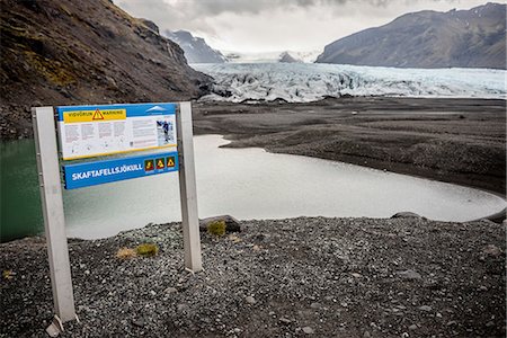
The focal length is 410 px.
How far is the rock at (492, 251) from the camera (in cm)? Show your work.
Endpoints: (482, 251), (501, 250)
True size ≈ 31.9 cm
Apparent size = sqrt((501 - 482)^2 + (251 - 250)^2) = 19 px
Distance = focal length * true size / apparent size = 410 * 31.9 / 19 = 688.4 cm
